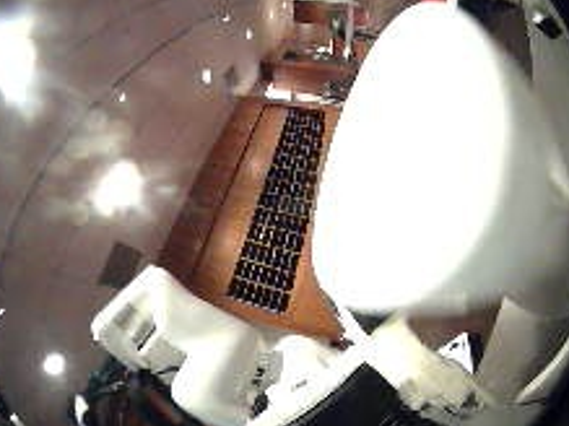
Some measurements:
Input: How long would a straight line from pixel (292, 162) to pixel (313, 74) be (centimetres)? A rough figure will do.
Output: 286 centimetres
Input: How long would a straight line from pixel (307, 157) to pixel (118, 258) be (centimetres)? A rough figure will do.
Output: 347 centimetres
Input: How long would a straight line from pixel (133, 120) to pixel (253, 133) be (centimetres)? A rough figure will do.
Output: 231 centimetres
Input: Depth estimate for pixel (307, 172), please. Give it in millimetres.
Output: 3495 millimetres
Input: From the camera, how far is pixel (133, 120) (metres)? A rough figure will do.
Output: 1.74 metres
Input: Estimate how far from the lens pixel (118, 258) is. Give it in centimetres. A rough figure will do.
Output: 200 centimetres
